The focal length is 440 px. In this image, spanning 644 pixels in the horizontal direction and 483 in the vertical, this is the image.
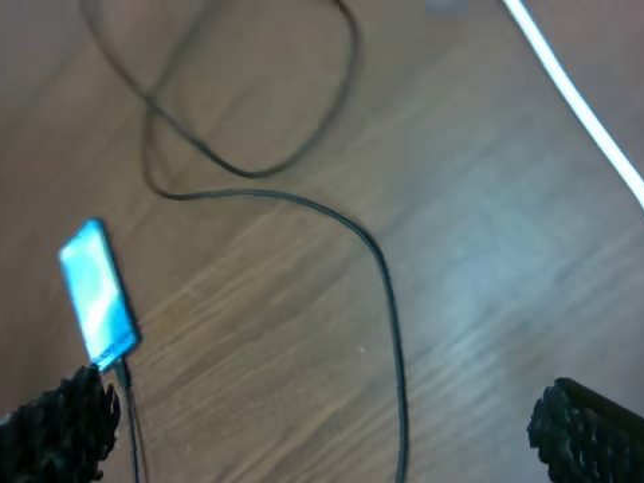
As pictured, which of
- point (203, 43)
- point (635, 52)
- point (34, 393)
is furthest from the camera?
point (34, 393)

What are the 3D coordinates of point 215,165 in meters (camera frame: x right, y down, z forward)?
(-0.100, -0.072, 0.414)

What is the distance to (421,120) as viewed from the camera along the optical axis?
0.316 meters

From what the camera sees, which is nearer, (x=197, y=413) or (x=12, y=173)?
(x=197, y=413)

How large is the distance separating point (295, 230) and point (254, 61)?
17.0 centimetres

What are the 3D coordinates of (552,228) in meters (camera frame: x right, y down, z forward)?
(0.143, -0.008, 0.265)

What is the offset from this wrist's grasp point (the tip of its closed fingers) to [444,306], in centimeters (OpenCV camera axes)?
(8.0, 0.9, 19.7)

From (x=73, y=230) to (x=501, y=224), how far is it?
474 mm

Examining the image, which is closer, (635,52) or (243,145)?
(635,52)

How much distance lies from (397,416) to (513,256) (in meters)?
0.134

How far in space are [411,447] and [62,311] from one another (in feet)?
1.393

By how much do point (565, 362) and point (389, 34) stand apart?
0.265 meters

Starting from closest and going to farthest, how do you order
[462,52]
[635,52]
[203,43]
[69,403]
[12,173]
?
[69,403] < [635,52] < [462,52] < [203,43] < [12,173]

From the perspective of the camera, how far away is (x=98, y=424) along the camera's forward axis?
0.088m

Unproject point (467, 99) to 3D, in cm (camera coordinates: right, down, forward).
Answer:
(10.2, -9.9, 30.0)

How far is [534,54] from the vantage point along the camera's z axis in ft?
0.923

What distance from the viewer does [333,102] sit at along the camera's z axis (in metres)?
0.356

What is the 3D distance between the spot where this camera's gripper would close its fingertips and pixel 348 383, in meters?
0.237

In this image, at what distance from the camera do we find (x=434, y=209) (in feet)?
0.995

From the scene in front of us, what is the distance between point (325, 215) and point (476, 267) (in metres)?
0.124

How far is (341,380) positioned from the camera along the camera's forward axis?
1.063 ft

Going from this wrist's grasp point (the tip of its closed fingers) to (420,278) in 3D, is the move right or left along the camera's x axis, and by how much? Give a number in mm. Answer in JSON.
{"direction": "right", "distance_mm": 66}

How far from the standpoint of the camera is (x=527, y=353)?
0.263m

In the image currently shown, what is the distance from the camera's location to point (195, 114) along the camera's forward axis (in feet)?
1.433

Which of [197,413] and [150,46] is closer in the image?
[197,413]

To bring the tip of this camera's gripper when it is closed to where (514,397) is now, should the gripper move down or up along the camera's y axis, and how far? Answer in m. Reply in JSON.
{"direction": "down", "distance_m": 0.062}

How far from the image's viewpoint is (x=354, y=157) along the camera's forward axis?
0.340 m
